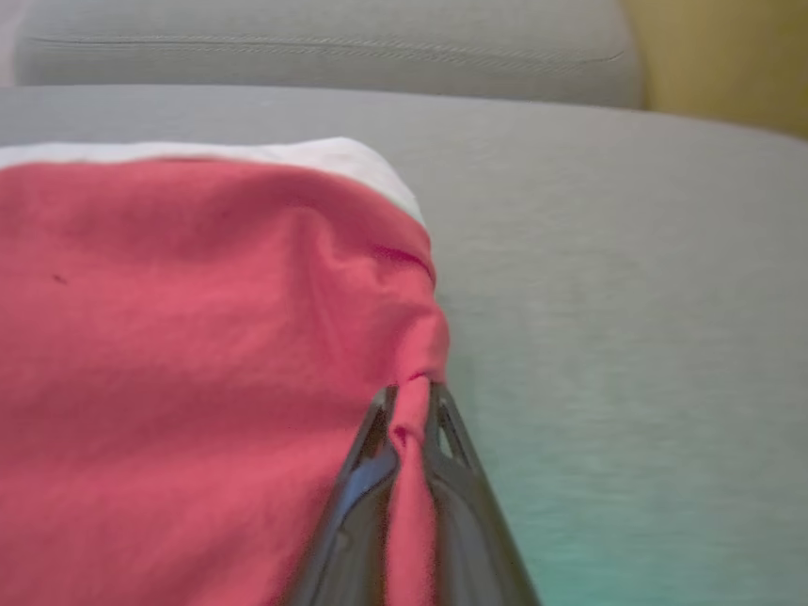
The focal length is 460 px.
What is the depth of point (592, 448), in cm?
12.7
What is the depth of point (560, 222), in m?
0.182
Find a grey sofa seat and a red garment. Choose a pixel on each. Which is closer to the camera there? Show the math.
Grey sofa seat: pixel (486, 41), depth ≈ 35.8 cm
Red garment: pixel (72, 472), depth ≈ 11.0 cm
Compare the depths: 11.0 < 35.8
Closer to the camera: red garment
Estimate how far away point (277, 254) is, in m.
0.146
